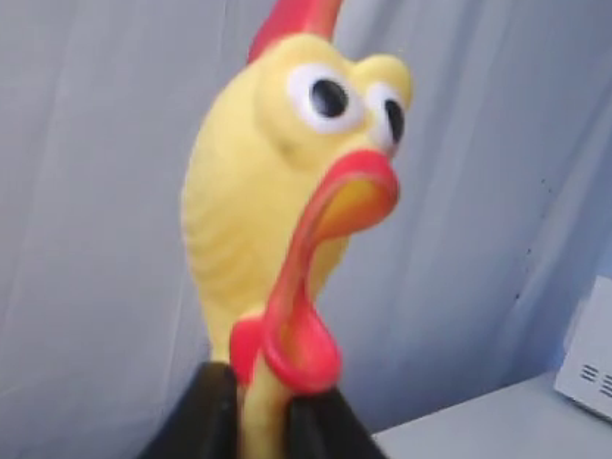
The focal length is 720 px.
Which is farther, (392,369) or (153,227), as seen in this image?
(392,369)

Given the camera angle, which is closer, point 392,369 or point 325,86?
point 325,86

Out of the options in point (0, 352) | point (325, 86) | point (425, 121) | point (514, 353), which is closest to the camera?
point (325, 86)

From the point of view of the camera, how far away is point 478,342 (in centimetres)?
148.4

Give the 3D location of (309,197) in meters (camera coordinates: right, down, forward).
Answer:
(0.000, -0.004, 0.099)

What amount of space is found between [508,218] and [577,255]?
0.453m

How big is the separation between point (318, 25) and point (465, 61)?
1.039 meters

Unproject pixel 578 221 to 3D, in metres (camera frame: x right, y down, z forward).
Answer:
(0.620, -0.019, 1.714)

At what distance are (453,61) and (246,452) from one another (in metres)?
1.032

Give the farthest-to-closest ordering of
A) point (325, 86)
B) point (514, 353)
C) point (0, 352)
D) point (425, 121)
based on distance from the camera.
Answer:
1. point (514, 353)
2. point (425, 121)
3. point (0, 352)
4. point (325, 86)

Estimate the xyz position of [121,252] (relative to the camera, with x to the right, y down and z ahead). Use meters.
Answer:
(-0.179, 0.022, 0.693)

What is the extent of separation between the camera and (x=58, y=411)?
0.691 metres

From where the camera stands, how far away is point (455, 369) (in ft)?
4.717

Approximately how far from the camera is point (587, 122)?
1.571 m

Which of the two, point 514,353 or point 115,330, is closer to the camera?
point 115,330

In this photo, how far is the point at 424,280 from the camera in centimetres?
122.2

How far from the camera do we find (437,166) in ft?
3.730

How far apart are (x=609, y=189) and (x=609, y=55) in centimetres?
38.1

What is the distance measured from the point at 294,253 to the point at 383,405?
3.917 feet

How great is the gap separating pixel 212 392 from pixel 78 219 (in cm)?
57.5

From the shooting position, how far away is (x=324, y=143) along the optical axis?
0.099 m

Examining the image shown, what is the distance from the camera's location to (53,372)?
674 mm

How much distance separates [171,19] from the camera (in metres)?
0.654
